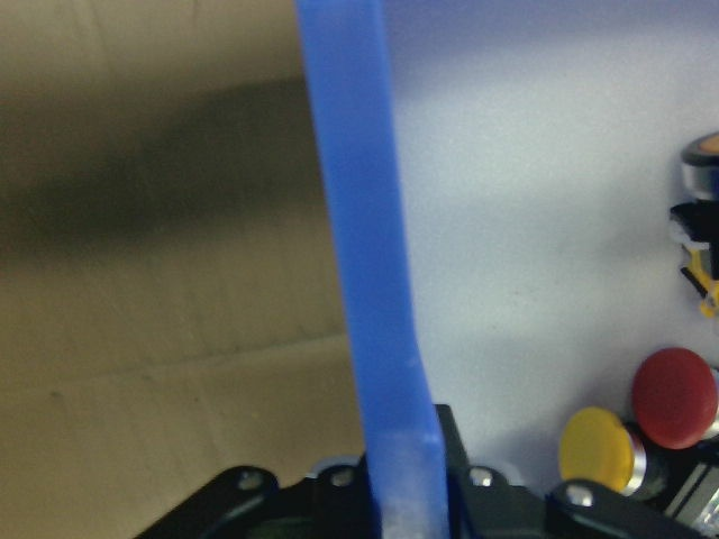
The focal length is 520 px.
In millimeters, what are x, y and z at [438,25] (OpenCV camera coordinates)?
(39, -127, 269)

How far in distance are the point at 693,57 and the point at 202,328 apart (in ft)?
1.061

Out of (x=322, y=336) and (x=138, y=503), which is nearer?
(x=322, y=336)

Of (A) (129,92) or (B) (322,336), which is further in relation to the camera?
(B) (322,336)

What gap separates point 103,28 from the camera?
0.262 metres

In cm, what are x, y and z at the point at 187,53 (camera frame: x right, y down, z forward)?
(-9.2, -11.2, 26.9)

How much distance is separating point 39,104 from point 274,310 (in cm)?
16.7

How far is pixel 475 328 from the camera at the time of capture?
0.330m

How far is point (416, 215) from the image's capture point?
0.987 feet

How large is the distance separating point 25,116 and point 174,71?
82mm

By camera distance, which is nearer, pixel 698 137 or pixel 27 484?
pixel 698 137

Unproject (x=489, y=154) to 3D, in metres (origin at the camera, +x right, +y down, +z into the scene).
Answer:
(0.071, -0.065, 0.294)

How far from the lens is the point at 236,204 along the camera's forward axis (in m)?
0.298

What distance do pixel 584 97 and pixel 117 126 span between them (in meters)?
0.255

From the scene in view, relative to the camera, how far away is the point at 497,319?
33.0 cm

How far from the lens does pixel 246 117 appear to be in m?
0.282

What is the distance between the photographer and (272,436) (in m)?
0.352

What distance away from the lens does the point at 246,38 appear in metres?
0.270

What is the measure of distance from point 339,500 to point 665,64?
0.296 meters

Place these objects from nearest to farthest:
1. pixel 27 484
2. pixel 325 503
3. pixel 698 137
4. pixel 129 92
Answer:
pixel 325 503 < pixel 129 92 < pixel 698 137 < pixel 27 484

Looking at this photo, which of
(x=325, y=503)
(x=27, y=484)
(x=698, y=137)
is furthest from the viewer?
(x=27, y=484)

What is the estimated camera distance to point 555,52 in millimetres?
279

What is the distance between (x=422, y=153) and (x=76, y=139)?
187 millimetres
